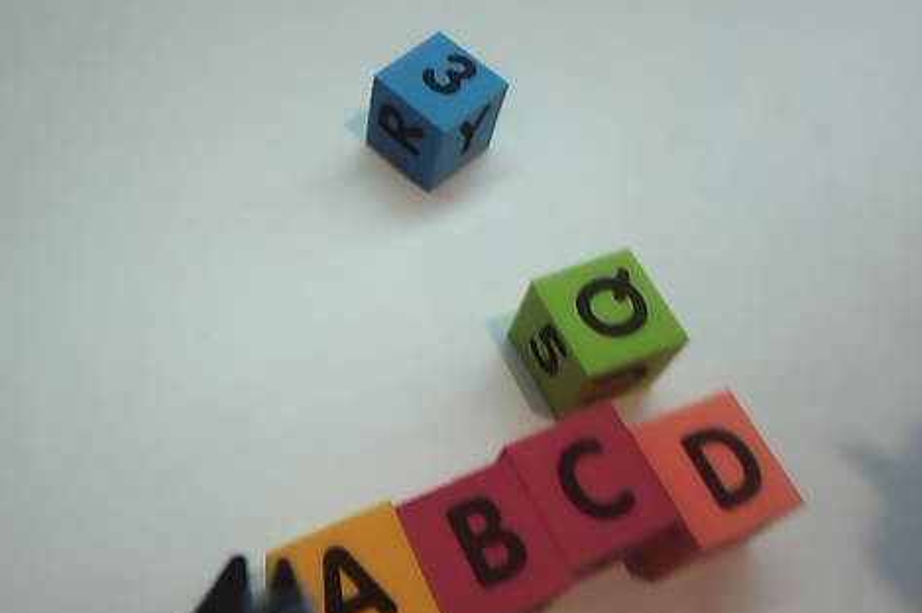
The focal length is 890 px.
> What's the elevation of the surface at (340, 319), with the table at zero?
Approx. 0.0 centimetres
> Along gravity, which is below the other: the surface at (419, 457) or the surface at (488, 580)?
The surface at (419, 457)
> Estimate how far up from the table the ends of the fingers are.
Approx. 28.4 centimetres
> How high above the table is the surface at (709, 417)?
Approx. 5.1 centimetres
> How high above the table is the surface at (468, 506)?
Approx. 5.1 centimetres
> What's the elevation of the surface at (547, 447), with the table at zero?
Approx. 5.0 centimetres
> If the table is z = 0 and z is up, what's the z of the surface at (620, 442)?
Approx. 5.0 centimetres
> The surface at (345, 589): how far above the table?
Approx. 5.1 centimetres
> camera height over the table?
Approx. 38.4 centimetres
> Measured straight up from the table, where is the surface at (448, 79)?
Approx. 5.0 centimetres
